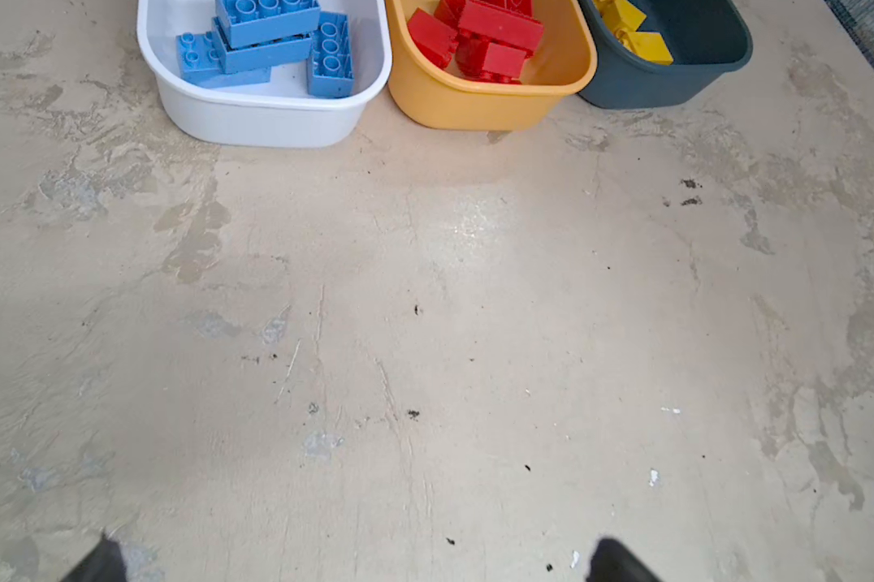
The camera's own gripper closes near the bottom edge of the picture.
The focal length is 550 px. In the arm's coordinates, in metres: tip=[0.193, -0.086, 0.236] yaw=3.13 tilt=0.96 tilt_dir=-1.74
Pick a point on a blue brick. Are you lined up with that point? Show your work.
Blue brick: at (266, 9)
Spot straight below the gripper: (256, 559)
Offset right in the picture ≈ -0.022 m
Offset up in the picture ≈ 0.302 m
Picture right, in the arm's axes = (cos(yaw), sin(yaw)) = (cos(3.13), sin(3.13)) = (-1.000, 0.012)
Picture up, in the arm's axes = (-sin(yaw), cos(yaw)) = (-0.012, -1.000)
Move = offset right · picture right + offset up · picture up = -0.022 · (-1.000, 0.012) + 0.302 · (-0.012, -1.000) = (0.018, -0.302) m
Goal = tip + move = (0.193, -0.086) + (0.018, -0.302) = (0.211, -0.388) m
Distance to move = √(0.018² + (-0.302)²) = 0.303 m
Lined up (within 0.02 m)? 0.303 ≥ 0.02, so no
